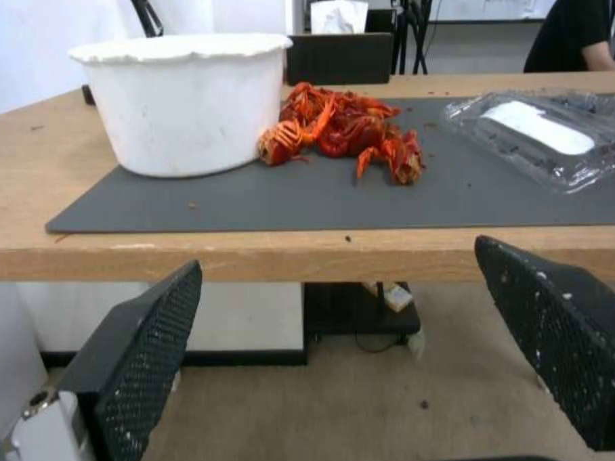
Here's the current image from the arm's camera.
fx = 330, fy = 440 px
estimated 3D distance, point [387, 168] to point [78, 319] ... 1215 millimeters
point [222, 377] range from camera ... 1149 millimeters
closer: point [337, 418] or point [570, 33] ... Point [337, 418]
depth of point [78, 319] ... 1134 millimeters
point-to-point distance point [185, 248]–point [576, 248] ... 274 millimeters
